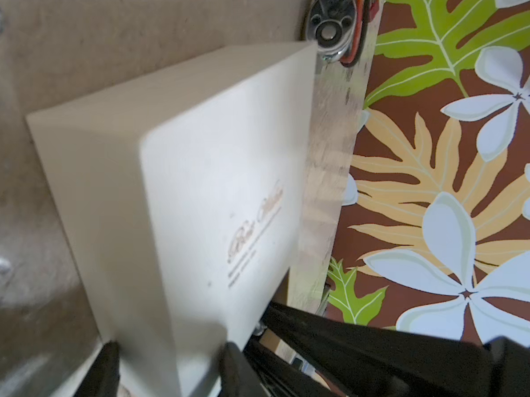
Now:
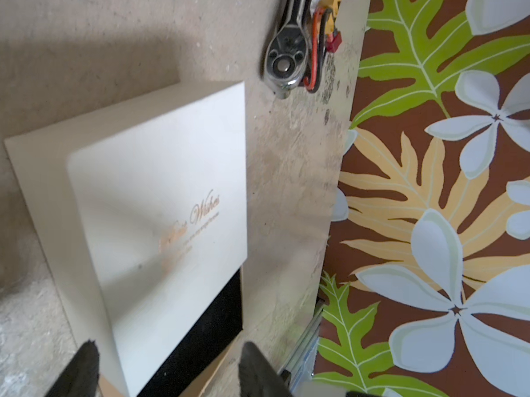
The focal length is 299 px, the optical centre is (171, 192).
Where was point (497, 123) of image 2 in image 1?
[519, 102]
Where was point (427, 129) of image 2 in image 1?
[443, 110]
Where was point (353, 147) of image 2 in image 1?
[364, 128]
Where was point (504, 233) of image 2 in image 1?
[520, 216]
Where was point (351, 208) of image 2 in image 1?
[361, 192]
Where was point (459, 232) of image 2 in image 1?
[472, 216]
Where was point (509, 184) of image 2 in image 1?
[528, 166]
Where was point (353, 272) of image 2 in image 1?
[361, 257]
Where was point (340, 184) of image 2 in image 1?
[351, 167]
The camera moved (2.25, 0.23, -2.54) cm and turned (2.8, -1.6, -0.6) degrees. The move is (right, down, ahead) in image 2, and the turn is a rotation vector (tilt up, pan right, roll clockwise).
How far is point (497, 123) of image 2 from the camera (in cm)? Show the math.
In image 1: (519, 102)
Lens distortion: small
With the camera's turn undone = (519, 102) rotated by (-2.8, 1.6, 0.6) degrees = (535, 119)
Parallax in x = 535 - 497 = 38 px
Pixels from centre = 535 - 171 = 364 px
Depth = (focal length · move right - pixels from centre · move ahead) / parallax = (299 · 2.25 - 364 · (-2.54)) / 38 = (672.75 - (-924.56)) / 38 = 1597.31 / 38 = 42.0 cm
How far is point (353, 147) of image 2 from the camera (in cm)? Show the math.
In image 1: (364, 128)
Lens distortion: small
With the camera's turn undone = (364, 128) rotated by (-2.8, 1.6, 0.6) degrees = (375, 144)
Parallax in x = 375 - 353 = 22 px
Pixels from centre = 375 - 171 = 204 px
Depth = (focal length · move right - pixels from centre · move ahead) / parallax = (299 · 2.25 - 204 · (-2.54)) / 22 = (672.75 - (-518.16)) / 22 = 1190.91 / 22 = 54.1 cm
